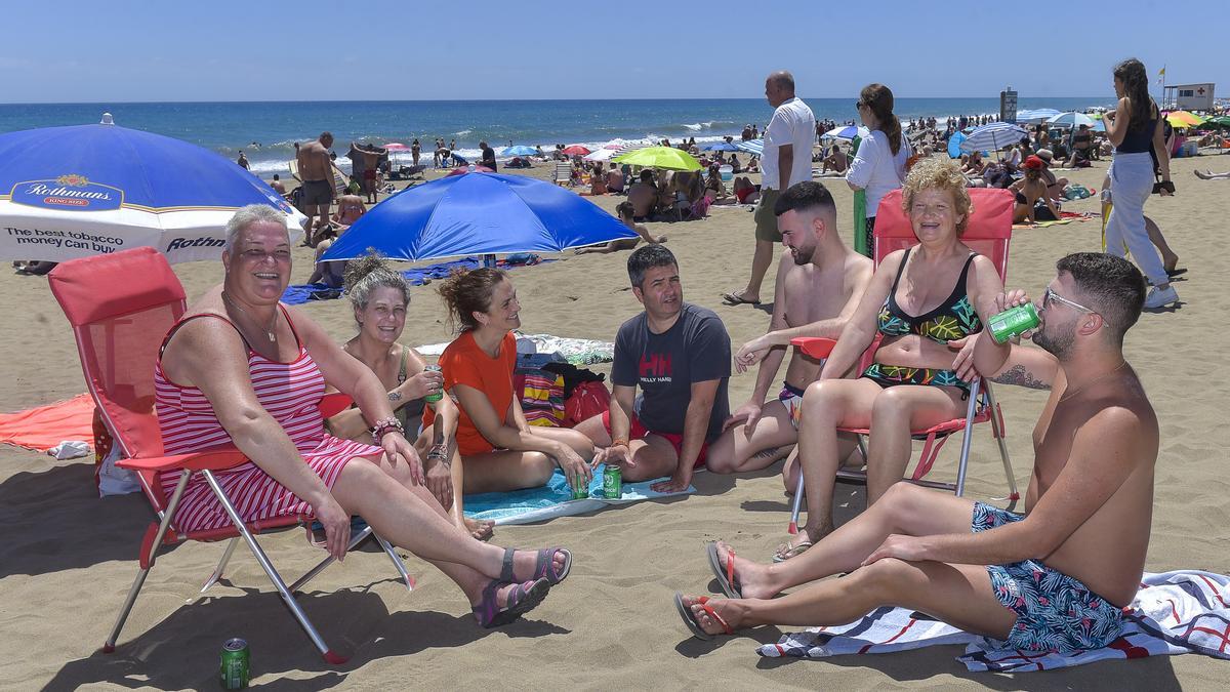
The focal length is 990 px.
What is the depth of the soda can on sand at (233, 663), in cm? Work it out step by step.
Opposite edges: (235, 637), (235, 690)
Actual size ~ 14.1 cm
Size in the image = 690 - 637 = 53 px
Depth = focal length * actual size / size in the image = 990 * 14.1 / 53 = 263.4 cm
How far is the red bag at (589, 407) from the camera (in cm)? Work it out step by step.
Opposite edges: (564, 416), (609, 391)
Actual size ~ 25.1 cm
Size in the image = sqrt((609 - 564)**2 + (416 - 391)**2) = 51 px
Depth = focal length * actual size / size in the image = 990 * 25.1 / 51 = 487.2 cm
